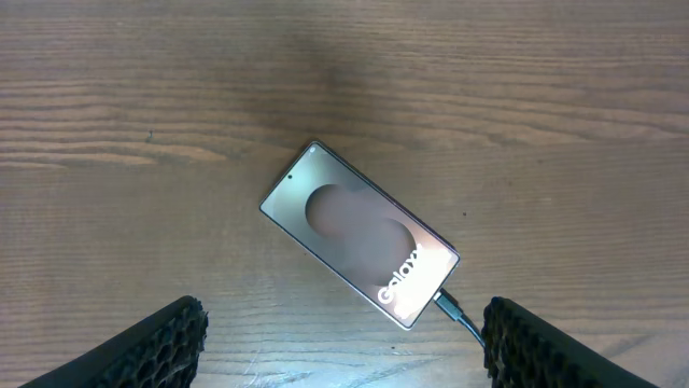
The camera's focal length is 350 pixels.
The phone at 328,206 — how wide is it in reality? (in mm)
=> ~78 mm
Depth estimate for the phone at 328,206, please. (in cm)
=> ~29.5 cm
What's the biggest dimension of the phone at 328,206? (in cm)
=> ~16.2 cm
